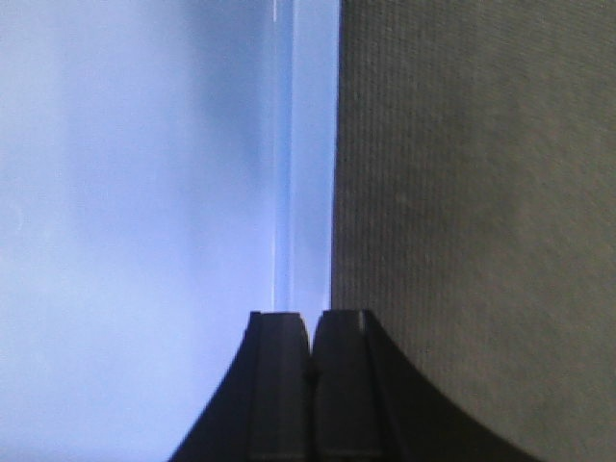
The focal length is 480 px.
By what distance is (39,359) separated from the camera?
7.60 inches

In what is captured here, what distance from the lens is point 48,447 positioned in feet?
0.674

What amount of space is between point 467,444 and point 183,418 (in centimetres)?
16.1

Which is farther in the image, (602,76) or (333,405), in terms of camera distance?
(602,76)

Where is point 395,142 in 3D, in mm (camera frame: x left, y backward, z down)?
(-34, -181, -28)

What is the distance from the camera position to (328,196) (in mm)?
163

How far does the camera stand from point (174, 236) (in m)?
0.183

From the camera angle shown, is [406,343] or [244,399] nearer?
[244,399]

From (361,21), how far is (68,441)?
0.208 metres

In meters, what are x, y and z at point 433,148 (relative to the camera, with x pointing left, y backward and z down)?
(-0.048, -0.180, -0.025)

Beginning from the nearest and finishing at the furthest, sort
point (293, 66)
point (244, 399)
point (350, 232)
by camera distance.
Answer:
1. point (244, 399)
2. point (293, 66)
3. point (350, 232)

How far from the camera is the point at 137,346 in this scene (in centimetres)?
19.1

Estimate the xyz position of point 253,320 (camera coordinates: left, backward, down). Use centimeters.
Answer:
(1.2, -10.6, 2.4)

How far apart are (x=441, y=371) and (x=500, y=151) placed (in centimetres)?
9.1

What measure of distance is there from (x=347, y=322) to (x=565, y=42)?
0.134m

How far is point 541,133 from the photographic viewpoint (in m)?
0.176

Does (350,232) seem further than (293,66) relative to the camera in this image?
Yes

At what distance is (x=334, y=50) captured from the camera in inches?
5.93

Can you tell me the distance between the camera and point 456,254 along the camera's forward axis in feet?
0.610

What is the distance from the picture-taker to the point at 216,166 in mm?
179

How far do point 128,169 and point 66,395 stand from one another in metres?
0.097

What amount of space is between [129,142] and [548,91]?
0.154 metres

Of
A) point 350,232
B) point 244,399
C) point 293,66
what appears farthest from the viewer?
point 350,232
